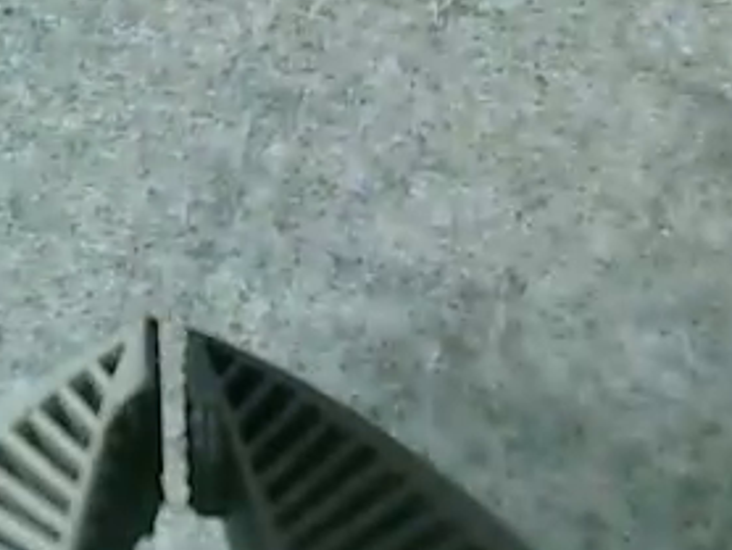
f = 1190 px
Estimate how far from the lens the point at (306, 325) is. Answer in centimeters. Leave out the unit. 18.5
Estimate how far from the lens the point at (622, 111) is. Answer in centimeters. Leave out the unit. 19.9
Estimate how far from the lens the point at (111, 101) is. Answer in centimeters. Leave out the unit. 19.6
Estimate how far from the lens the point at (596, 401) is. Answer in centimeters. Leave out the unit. 18.3
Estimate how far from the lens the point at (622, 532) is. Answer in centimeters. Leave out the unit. 17.7
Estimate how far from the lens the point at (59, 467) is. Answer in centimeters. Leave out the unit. 10.7
